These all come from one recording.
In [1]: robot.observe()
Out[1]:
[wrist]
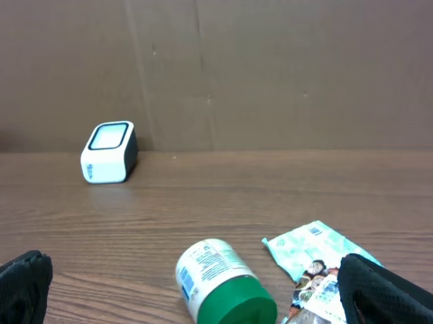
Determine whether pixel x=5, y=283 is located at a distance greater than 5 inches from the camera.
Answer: no
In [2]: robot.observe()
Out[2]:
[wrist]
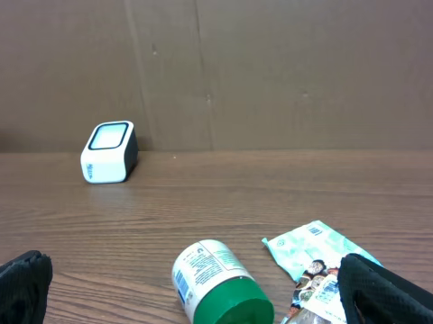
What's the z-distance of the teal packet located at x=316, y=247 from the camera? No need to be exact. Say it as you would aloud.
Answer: thirteen inches
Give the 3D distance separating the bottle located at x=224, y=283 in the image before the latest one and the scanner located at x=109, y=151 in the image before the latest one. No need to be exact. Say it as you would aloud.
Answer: sixteen inches
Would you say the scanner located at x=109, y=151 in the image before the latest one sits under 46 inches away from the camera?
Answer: yes
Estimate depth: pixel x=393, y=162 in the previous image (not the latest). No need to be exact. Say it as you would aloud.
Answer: twenty-one inches
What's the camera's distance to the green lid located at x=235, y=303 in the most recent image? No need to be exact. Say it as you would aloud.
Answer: nine inches
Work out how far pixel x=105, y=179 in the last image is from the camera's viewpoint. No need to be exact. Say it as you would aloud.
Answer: twenty-two inches
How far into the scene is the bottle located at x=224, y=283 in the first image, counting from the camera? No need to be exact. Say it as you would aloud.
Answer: nine inches
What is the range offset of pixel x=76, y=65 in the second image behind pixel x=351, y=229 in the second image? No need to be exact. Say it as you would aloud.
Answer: ten inches
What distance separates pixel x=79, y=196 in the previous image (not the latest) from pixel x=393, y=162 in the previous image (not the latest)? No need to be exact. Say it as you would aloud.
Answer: twenty-two inches
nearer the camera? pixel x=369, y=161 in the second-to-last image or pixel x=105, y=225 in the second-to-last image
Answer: pixel x=105, y=225 in the second-to-last image
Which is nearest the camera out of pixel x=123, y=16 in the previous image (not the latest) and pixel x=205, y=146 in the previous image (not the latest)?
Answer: pixel x=123, y=16 in the previous image (not the latest)
